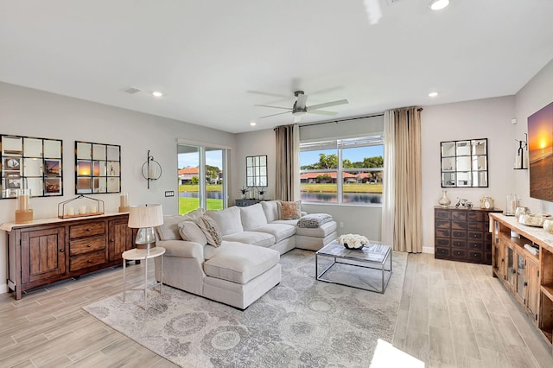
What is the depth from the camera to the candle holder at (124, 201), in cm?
456.2
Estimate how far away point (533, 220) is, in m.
2.801
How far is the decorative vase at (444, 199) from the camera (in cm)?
475.0
